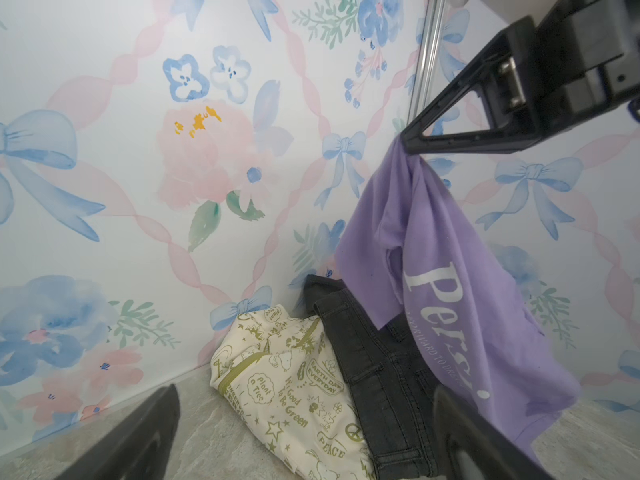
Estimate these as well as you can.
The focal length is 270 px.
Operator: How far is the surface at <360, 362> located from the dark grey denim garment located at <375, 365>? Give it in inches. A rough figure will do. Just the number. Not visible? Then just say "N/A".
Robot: 1
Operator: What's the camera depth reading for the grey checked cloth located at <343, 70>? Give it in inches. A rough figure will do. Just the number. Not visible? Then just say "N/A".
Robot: N/A
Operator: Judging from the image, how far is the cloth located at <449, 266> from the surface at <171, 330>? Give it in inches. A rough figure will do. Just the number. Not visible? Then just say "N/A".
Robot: 18
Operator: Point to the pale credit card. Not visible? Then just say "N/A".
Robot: N/A
